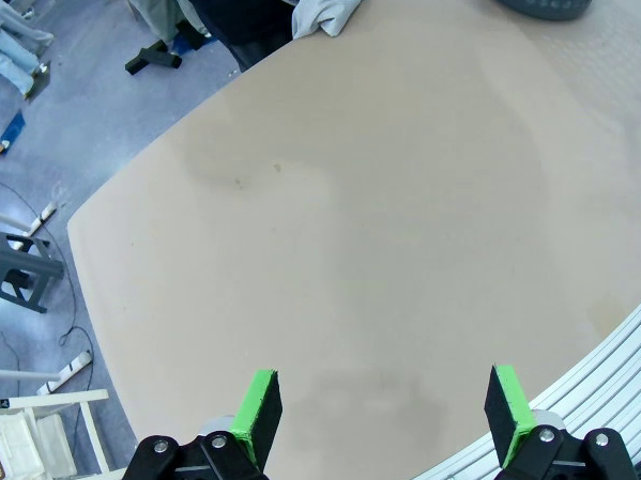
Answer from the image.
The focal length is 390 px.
- Which sits in front relative to the camera, the surface at x=425, y=403 or the pants seen at x=321, y=10? Use a full sentence.
- Of the surface at x=425, y=403 and the pants seen at x=321, y=10, the shallower in depth is the surface at x=425, y=403.
- Compute the depth of the surface at x=45, y=401 in camera coordinates. Report lengths in m. Use a full sentence.
- The z-distance from the camera to the surface at x=45, y=401 is 1.169 m.
- depth of the surface at x=273, y=97
Report lengths in m. Use a full sentence.
- The surface at x=273, y=97 lies at roughly 0.523 m from the camera.
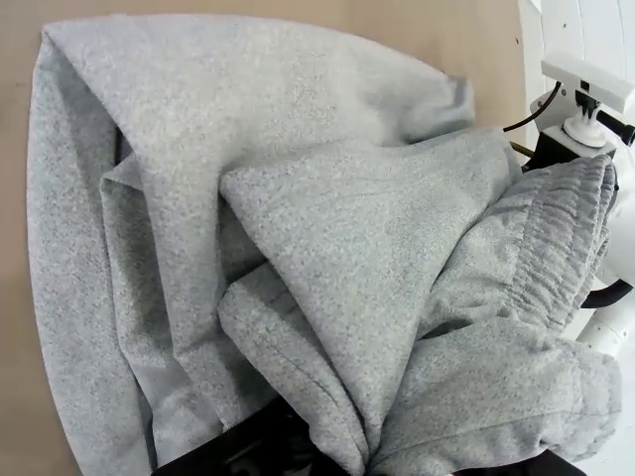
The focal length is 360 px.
- Which sits in front relative to the camera, the surface at x=281, y=30 or the surface at x=95, y=70? Use a full sentence.
- Of the surface at x=281, y=30 and the surface at x=95, y=70, the shallower in depth is the surface at x=95, y=70.
- Compute the depth of the surface at x=396, y=105 in camera coordinates. Report lengths in m. Use a full sentence.
- The z-distance from the camera to the surface at x=396, y=105 is 0.199 m.
- depth of the surface at x=309, y=54
Report lengths in m. Use a full sentence.
- The surface at x=309, y=54 lies at roughly 0.144 m from the camera.
